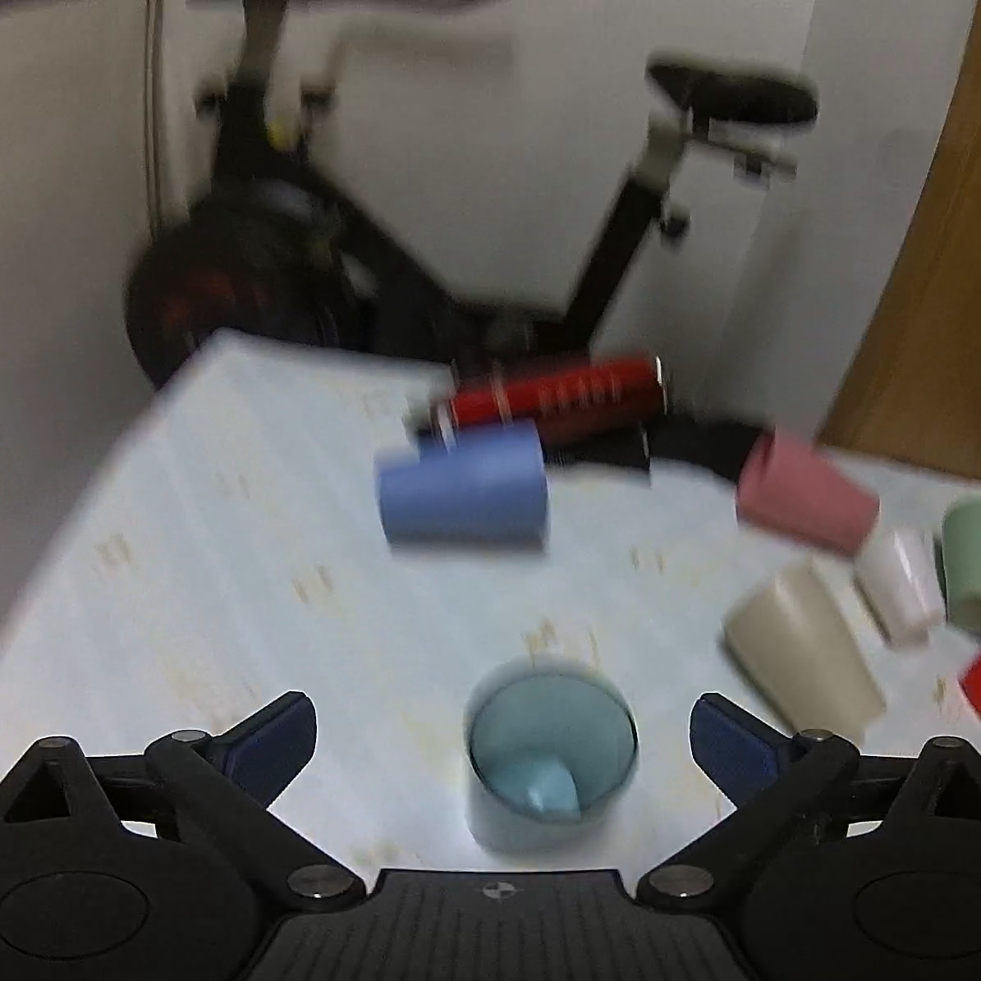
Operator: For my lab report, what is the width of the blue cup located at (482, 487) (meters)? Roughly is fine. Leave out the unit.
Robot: 0.07
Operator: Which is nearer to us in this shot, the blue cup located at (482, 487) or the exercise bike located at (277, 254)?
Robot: blue cup
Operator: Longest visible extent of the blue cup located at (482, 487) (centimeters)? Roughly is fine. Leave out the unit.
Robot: 10
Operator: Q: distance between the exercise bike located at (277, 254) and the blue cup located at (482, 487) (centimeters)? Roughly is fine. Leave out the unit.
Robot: 65
